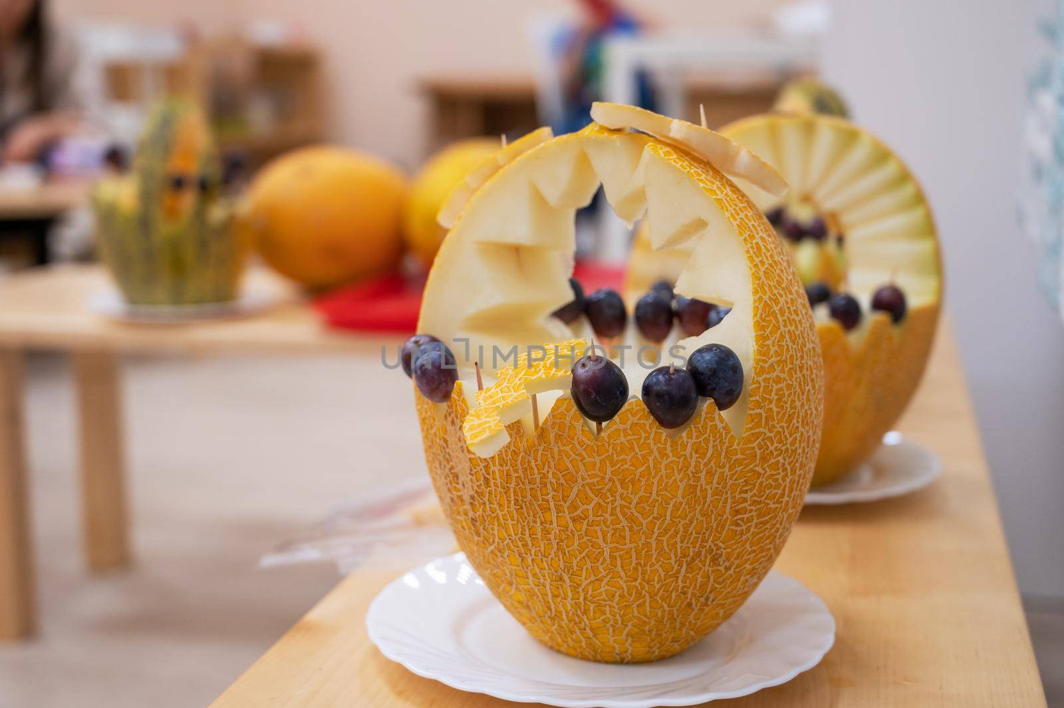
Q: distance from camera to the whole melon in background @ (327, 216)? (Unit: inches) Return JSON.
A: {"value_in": 56.5}
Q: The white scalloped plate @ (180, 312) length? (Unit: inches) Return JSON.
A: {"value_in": 6.4}
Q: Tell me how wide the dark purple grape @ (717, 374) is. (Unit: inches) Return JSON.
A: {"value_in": 0.9}
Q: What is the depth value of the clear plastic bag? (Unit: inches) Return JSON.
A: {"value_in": 36.5}
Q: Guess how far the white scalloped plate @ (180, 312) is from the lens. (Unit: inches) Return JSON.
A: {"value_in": 53.9}
